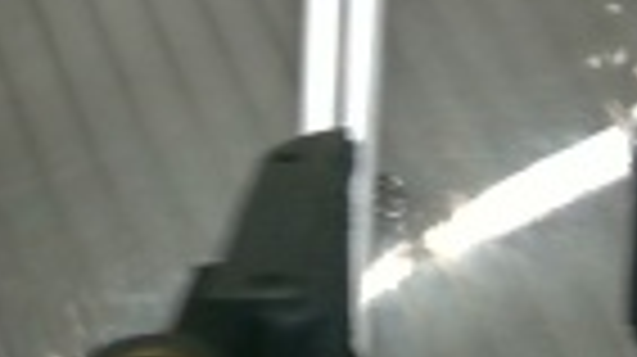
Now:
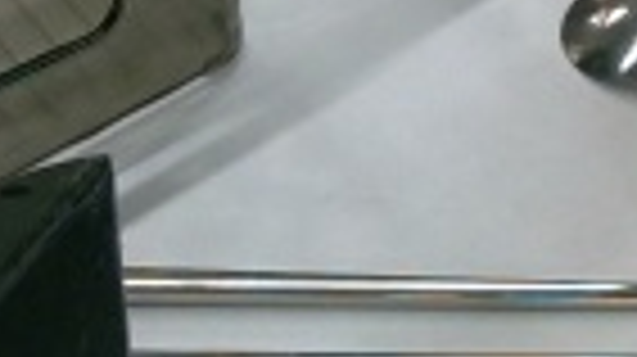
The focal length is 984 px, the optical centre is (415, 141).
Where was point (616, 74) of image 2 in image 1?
out of view
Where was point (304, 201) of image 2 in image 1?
out of view
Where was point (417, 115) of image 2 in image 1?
out of view
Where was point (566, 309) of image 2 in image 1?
out of view
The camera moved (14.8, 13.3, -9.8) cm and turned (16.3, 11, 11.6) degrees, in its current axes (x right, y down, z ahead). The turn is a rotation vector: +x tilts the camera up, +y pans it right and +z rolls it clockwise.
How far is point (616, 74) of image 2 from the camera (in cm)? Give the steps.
In image 1: out of view, so can't triangulate
Depth ≈ 25.1 cm
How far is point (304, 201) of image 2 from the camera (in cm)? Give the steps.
In image 1: out of view, so can't triangulate
Depth ≈ 22.4 cm
